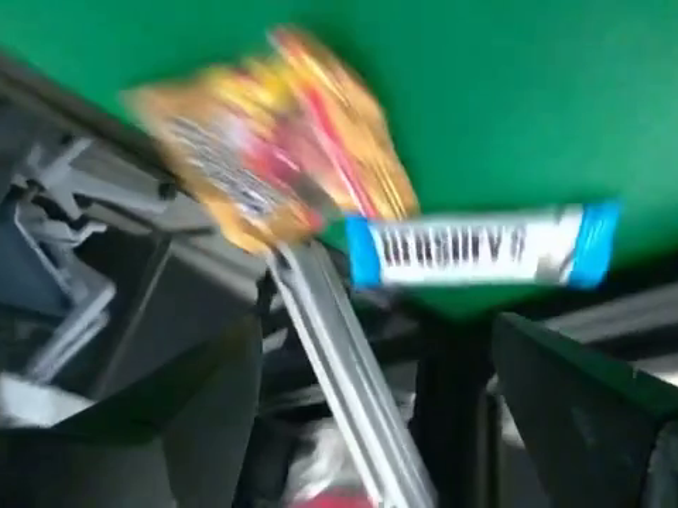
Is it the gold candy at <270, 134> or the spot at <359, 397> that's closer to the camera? the gold candy at <270, 134>
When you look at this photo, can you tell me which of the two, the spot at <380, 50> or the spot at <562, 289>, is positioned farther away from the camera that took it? the spot at <562, 289>
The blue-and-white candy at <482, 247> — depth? ~176mm
